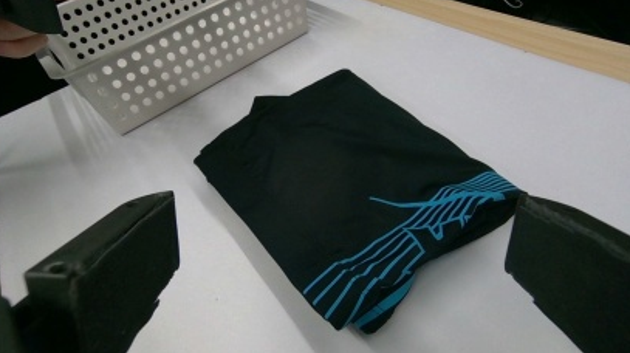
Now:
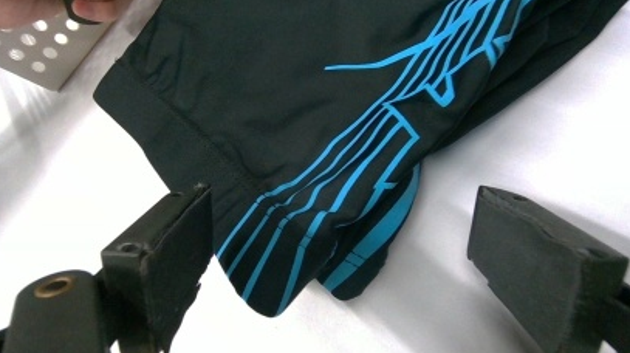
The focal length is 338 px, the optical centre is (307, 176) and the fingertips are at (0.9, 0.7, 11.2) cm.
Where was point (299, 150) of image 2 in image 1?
[353, 241]
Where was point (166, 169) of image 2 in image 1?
[260, 230]
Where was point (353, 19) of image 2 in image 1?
[388, 175]
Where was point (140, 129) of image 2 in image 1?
[237, 197]
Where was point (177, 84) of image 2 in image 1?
[266, 176]
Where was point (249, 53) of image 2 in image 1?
[320, 172]
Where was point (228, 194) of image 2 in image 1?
[309, 256]
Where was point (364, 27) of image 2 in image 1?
[393, 181]
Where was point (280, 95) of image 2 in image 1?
[341, 204]
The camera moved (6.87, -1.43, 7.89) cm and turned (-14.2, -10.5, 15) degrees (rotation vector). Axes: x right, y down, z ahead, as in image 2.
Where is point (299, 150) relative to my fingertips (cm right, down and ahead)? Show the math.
Same point in image 1: (353, 241)
Lens distortion: small
Corrected for the turn = (353, 241) rotated by (14.2, 10.5, -15) degrees = (422, 135)
Disparity in x = 422 - 299 = 123 px
Pixels from centre = 422 - 307 = 115 px
Depth = (focal length * move right - pixels from centre * move ahead) / disparity = (338 * 6.87 - 115 * 7.89) / 123 = (2322.06 - 907.35) / 123 = 1414.71 / 123 = 11.5 cm
Right of the camera = (x - centre x) * depth / focal length = (299 - 307) * 11.5 / 338 = -0.3 cm
Down from the camera = (y - centre y) * depth / focal length = (150 - 176) * 11.5 / 338 = -0.9 cm
Offset = (right, down, depth) - fingertips = (-0.3, -0.9, 11.5) - (0.9, 0.7, 11.2) = (-1.2, -1.6, 0.3) cm
Between the fingers? maybe
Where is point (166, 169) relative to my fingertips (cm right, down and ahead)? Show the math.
Same point in image 1: (260, 230)
Lens distortion: small
Corrected for the turn = (260, 230) rotated by (14.2, 10.5, -15) degrees = (326, 148)
Disparity in x = 326 - 166 = 160 px
Pixels from centre = 326 - 307 = 19 px
Depth = (focal length * move right - pixels from centre * move ahead) / disparity = (338 * 6.87 - 19 * 7.89) / 160 = (2322.06 - 149.91) / 160 = 2172.15 / 160 = 13.6 cm
Right of the camera = (x - centre x) * depth / focal length = (166 - 307) * 13.6 / 338 = -5.7 cm
Down from the camera = (y - centre y) * depth / focal length = (169 - 176) * 13.6 / 338 = -0.3 cm
Offset = (right, down, depth) - fingertips = (-5.7, -0.3, 13.6) - (0.9, 0.7, 11.2) = (-6.6, -1.0, 2.4) cm
Between the fingers? no
